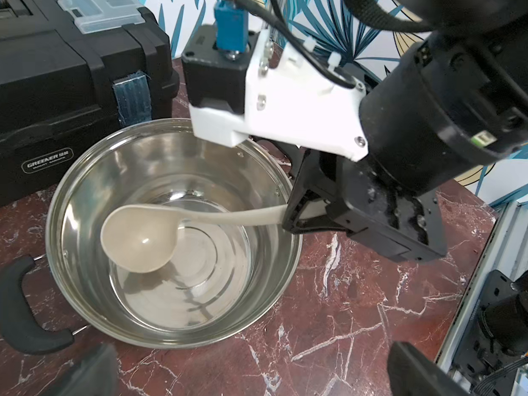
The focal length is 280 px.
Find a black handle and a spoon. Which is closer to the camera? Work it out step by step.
Black handle: pixel (24, 334), depth: about 21.1 cm
Spoon: pixel (140, 228), depth: about 33.8 cm
Depths: 21.1 < 33.8
Closer to the camera: black handle
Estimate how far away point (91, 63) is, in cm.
33.0
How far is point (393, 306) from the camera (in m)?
0.42
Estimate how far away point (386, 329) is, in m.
0.40
